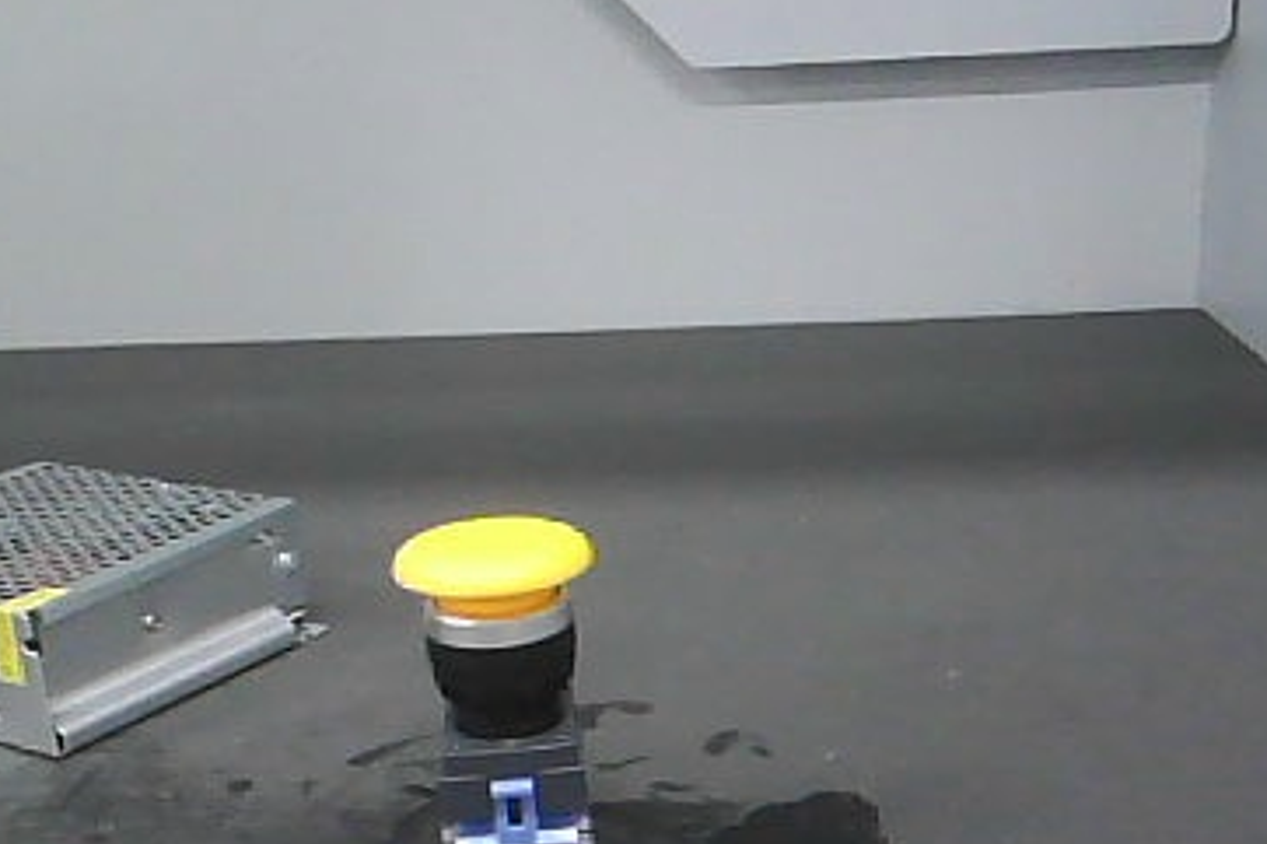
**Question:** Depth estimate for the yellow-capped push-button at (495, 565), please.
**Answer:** Roughly 33.3 cm from the viewpoint.

